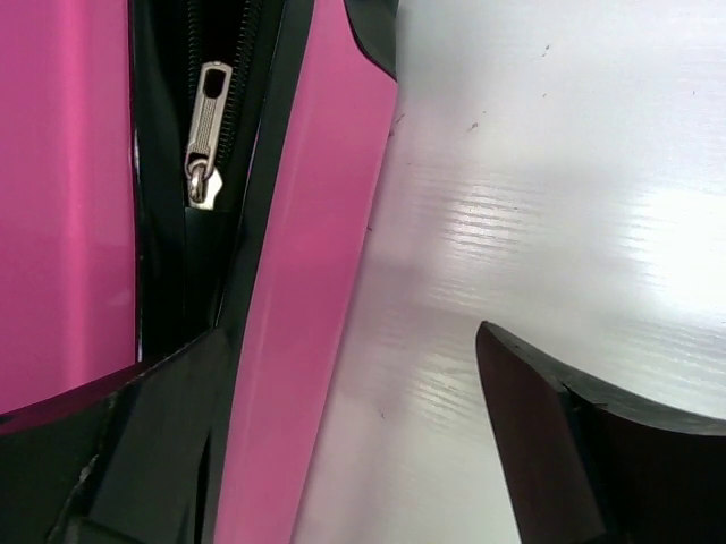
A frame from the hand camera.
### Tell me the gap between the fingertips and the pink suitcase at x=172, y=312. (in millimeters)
56

